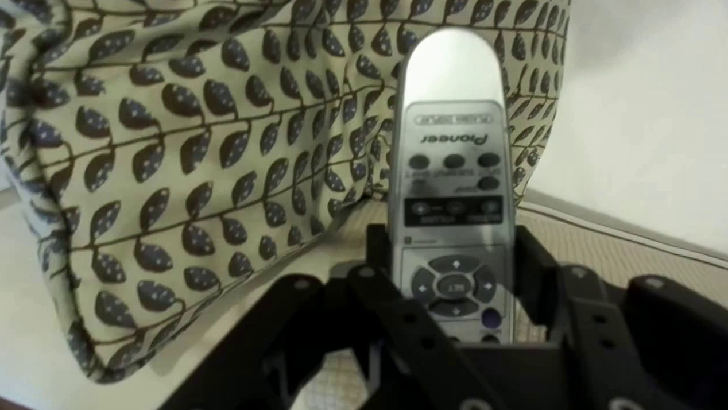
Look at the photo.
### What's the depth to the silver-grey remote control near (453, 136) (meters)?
approx. 0.146 m

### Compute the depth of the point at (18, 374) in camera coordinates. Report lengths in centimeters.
approx. 26.9 cm

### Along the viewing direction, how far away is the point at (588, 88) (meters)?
approx. 0.362 m

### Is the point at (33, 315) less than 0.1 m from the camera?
no

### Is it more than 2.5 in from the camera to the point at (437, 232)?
yes

